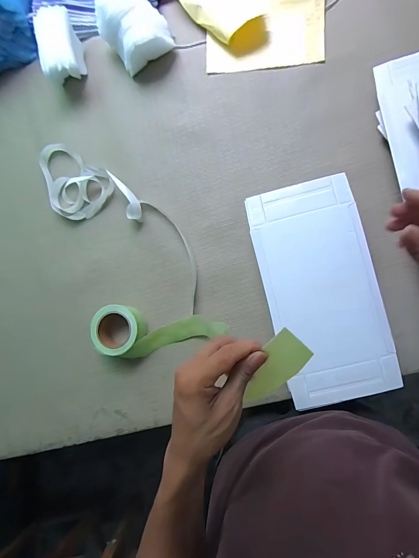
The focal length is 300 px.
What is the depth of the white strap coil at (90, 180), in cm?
71.6
